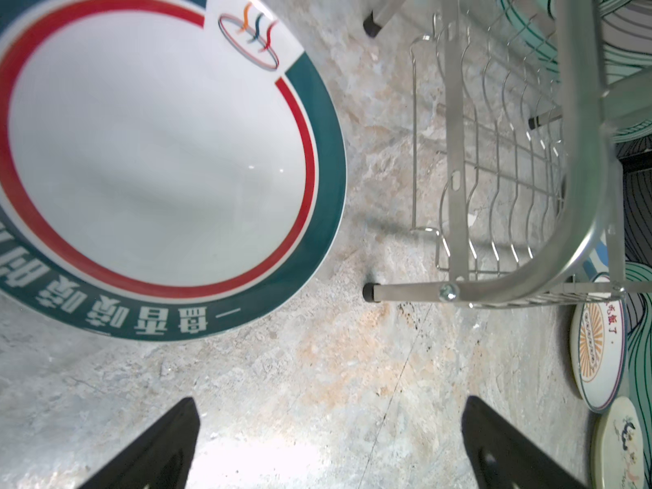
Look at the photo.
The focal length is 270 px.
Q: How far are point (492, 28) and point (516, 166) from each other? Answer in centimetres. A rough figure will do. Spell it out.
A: eighteen centimetres
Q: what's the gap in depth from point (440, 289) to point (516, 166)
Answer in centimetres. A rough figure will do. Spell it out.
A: twenty-one centimetres
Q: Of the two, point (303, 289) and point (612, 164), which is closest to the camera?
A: point (612, 164)
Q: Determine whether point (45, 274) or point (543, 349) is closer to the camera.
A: point (45, 274)
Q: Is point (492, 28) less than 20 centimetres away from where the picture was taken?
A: no
